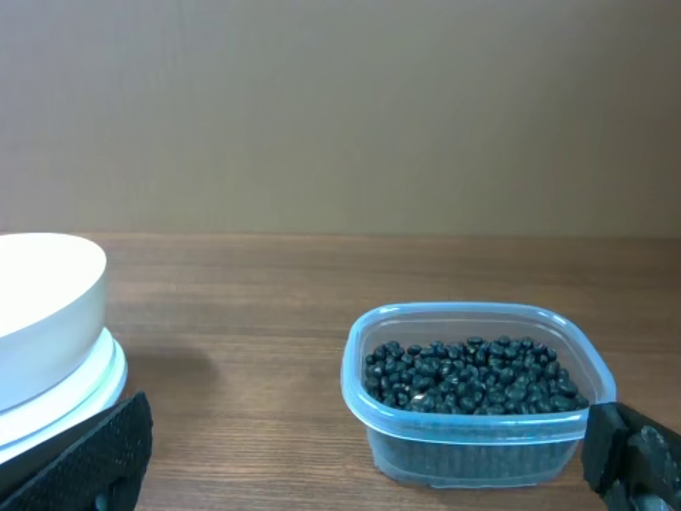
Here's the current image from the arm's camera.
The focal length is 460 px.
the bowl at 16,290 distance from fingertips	40.3 centimetres
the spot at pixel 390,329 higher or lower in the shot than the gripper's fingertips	higher
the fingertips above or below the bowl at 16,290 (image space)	below
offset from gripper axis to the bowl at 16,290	left: 29.5 centimetres, down: 10.9 centimetres
